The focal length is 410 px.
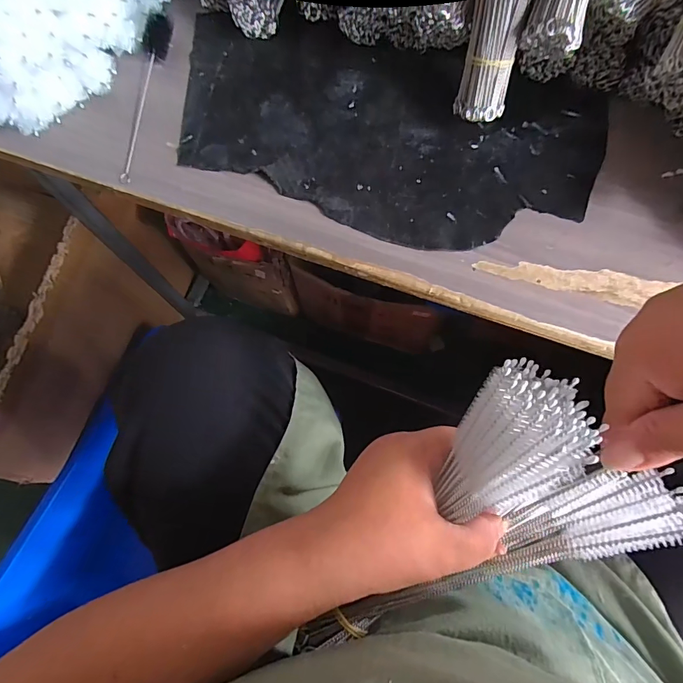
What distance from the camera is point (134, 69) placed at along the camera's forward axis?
0.405m

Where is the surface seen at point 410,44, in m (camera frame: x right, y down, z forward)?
(0.067, -0.289, 0.403)

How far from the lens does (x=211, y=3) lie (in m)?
0.421

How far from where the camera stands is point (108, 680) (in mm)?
198

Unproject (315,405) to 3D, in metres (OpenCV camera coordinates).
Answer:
(-0.022, 0.054, 0.346)

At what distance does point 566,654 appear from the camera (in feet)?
0.873

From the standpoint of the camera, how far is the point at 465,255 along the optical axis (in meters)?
0.340

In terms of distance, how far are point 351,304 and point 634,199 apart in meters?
0.493

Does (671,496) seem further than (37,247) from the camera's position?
No

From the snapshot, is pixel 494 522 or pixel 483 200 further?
pixel 483 200

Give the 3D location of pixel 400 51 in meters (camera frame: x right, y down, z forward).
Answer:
(0.058, -0.284, 0.406)

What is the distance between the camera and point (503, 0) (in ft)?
1.003

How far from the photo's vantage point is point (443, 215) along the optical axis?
0.350 meters

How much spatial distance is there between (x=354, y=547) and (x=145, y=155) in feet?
1.241

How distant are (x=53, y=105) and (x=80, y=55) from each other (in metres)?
0.052

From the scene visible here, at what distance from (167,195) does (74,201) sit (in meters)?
0.324

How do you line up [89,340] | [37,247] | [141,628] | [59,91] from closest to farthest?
[141,628] < [59,91] < [89,340] < [37,247]

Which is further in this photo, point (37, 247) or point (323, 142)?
point (37, 247)

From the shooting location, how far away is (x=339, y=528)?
20.7 centimetres

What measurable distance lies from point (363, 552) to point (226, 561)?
0.076 meters

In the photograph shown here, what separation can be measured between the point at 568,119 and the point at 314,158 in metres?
0.233

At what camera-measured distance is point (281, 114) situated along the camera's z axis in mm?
389

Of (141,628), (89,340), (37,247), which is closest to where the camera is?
(141,628)
